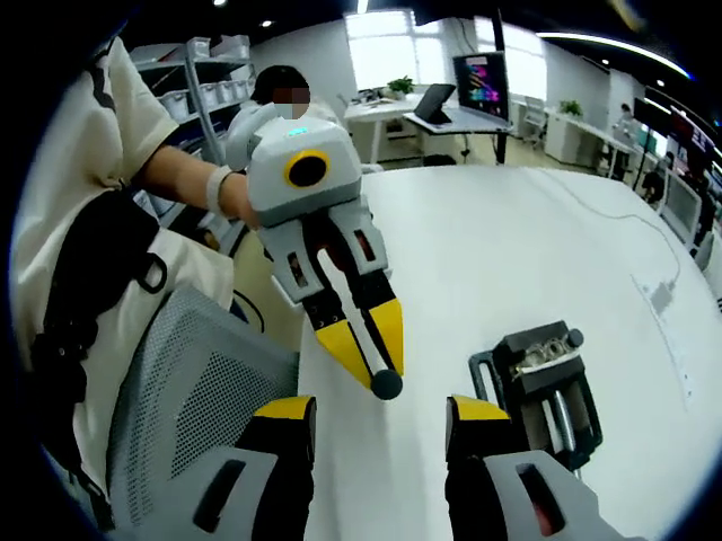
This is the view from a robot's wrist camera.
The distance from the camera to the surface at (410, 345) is 10.1 inches.
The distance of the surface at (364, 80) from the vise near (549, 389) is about 174.3 inches.
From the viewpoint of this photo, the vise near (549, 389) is 6.2 inches away.
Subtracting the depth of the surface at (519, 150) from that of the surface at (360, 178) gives -98.2 inches.
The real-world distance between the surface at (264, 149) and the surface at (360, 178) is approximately 2.7 inches.
